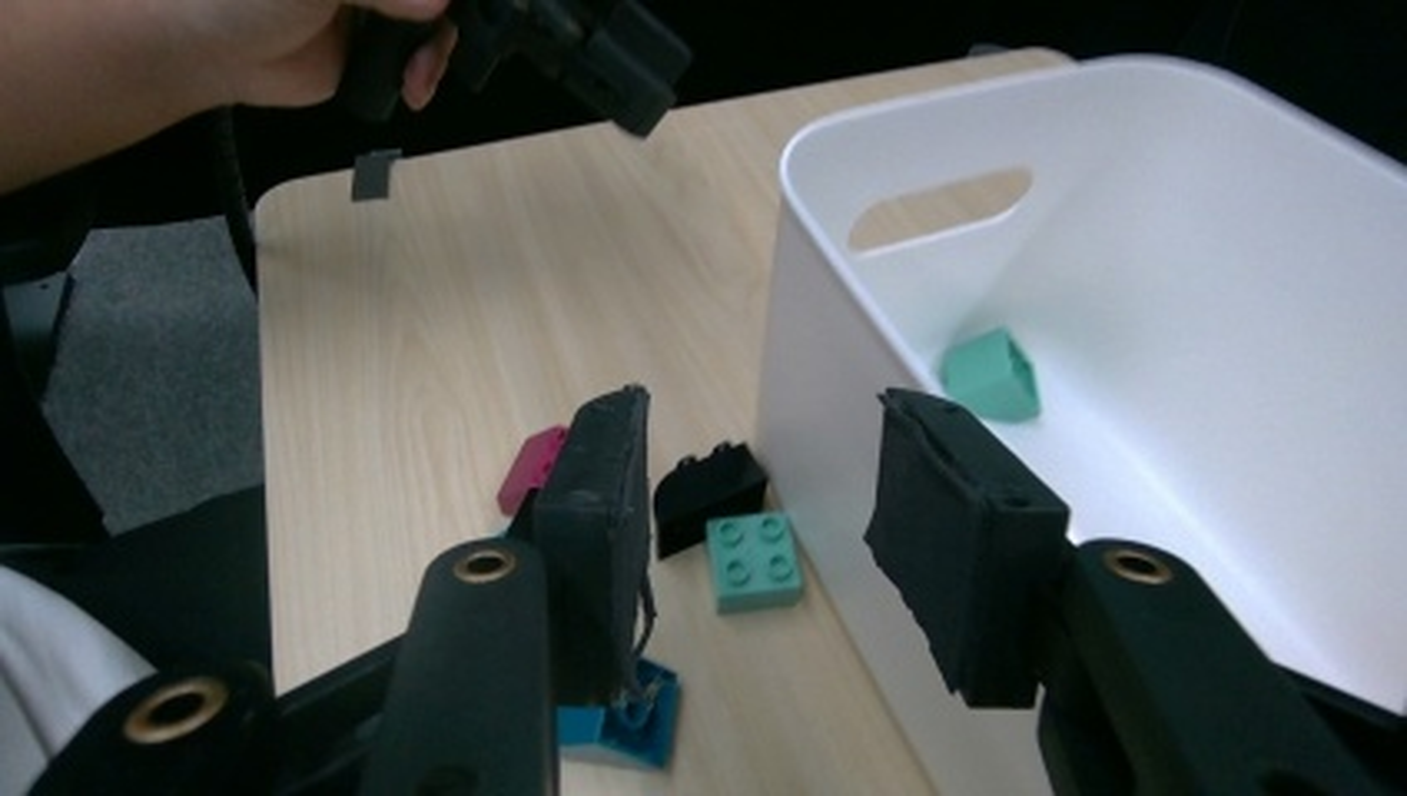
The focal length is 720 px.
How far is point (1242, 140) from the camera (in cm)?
24.8
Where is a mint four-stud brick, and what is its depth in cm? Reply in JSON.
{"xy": [754, 558], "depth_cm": 27.1}
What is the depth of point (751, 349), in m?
0.362
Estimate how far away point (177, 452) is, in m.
1.024
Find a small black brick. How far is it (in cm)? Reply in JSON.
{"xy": [715, 495], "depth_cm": 27.4}
